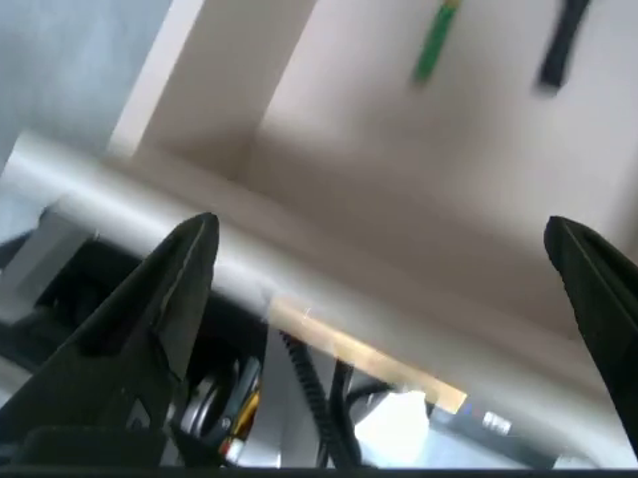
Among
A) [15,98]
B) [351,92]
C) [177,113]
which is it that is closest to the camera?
[177,113]

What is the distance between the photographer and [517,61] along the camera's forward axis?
1.169 feet

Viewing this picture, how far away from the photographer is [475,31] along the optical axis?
0.36m

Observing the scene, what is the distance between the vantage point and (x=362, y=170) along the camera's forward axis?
38.6 cm

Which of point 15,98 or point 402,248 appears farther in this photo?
point 15,98

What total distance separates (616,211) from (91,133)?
3.006ft

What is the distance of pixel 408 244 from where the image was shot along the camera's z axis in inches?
14.83

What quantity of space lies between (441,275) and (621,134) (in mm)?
192

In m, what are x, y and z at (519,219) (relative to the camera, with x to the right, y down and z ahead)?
(0.172, -0.016, 0.357)

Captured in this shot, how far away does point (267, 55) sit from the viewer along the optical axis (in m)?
0.35

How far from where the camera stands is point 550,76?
1.135 feet

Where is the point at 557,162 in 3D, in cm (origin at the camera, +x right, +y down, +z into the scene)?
(20.4, -6.5, 35.2)

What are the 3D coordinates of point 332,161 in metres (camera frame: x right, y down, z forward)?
(0.013, -0.070, 0.391)

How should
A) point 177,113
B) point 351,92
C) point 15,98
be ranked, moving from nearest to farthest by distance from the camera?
point 177,113
point 351,92
point 15,98

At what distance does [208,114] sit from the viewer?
31.8cm

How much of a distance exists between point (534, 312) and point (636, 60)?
22.8 cm

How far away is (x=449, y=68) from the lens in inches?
14.52

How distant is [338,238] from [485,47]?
8.28 inches

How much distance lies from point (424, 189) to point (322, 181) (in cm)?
9.2

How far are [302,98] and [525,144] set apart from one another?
0.20m

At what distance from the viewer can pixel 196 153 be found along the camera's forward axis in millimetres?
326

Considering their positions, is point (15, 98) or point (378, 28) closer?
point (378, 28)

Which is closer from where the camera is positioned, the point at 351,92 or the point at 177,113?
the point at 177,113
